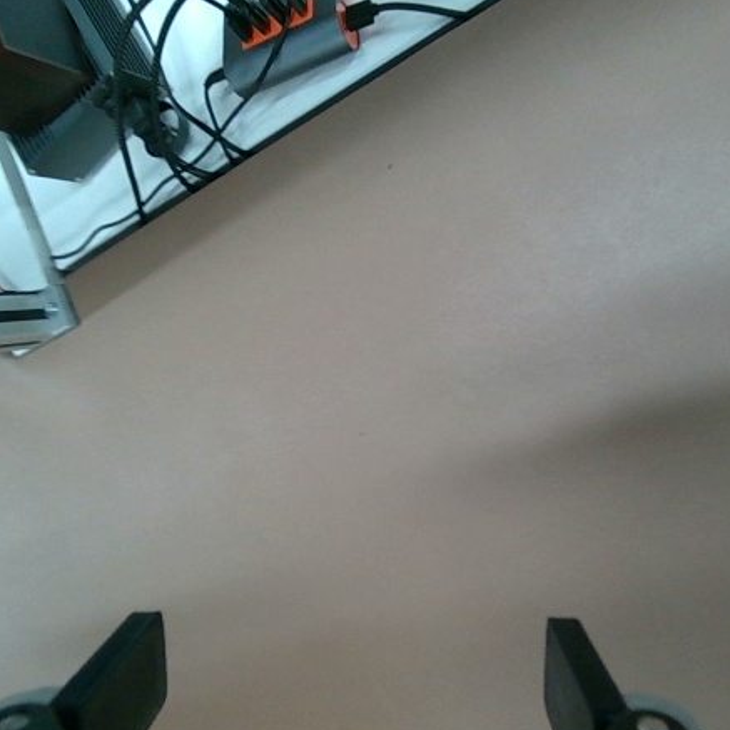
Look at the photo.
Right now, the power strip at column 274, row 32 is 0.43 m from the gripper tips.
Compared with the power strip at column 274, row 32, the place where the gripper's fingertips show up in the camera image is lower.
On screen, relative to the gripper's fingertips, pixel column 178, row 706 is lower.
